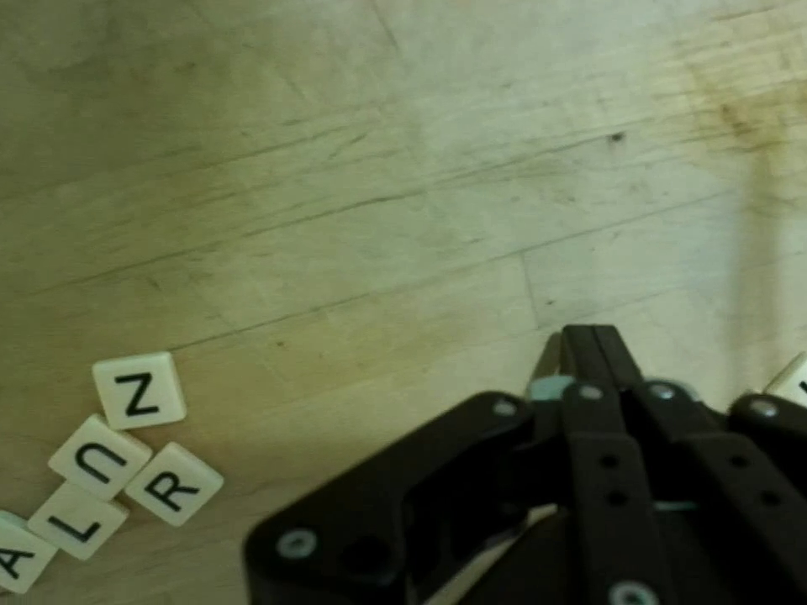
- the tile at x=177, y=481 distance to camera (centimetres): 16.7
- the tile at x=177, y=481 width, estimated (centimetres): 1.8
